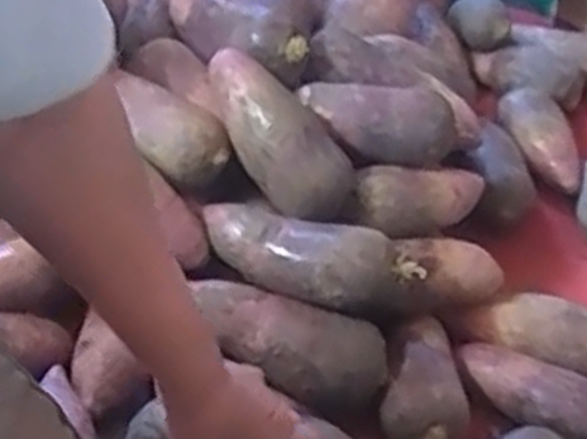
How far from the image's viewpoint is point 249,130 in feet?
2.663

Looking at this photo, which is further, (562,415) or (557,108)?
(557,108)

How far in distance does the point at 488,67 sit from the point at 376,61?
1.005 ft

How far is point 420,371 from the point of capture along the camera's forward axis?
2.602ft

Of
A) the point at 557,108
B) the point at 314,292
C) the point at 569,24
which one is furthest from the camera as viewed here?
the point at 569,24

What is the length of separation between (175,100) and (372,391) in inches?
11.40

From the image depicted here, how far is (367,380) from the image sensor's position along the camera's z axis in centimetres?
79.7

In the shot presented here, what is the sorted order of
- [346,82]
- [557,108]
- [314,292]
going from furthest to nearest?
[557,108], [346,82], [314,292]

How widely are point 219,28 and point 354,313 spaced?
288 millimetres

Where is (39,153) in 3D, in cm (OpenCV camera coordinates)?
(-12.0, -3.1, 47.1)

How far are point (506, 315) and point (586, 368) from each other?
82 millimetres

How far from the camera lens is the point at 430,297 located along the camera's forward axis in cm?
87.4

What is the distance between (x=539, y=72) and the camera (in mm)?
1125

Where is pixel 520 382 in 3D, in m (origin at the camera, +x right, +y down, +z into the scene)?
(0.192, 0.138, 0.837)

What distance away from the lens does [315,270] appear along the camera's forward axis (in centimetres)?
77.2

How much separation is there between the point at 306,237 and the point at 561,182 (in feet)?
1.227

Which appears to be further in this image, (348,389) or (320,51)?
(320,51)

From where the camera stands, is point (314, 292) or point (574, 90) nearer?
point (314, 292)

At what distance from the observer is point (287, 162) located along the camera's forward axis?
0.807 metres

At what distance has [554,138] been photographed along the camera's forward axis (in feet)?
3.441

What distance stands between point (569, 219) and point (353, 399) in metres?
0.367

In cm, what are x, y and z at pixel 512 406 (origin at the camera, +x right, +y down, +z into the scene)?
(18.5, 15.8, 83.6)

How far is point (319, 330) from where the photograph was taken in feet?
2.564
